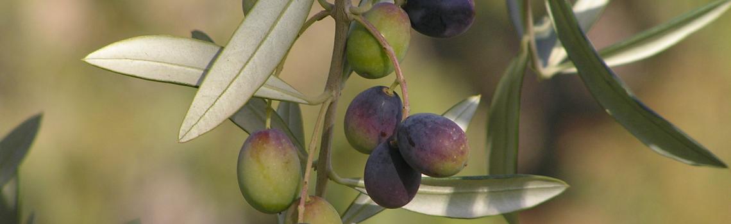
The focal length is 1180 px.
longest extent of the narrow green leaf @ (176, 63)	0.054 m
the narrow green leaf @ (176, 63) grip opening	0.011 m
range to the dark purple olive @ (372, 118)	0.304 m
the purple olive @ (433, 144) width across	0.014 m
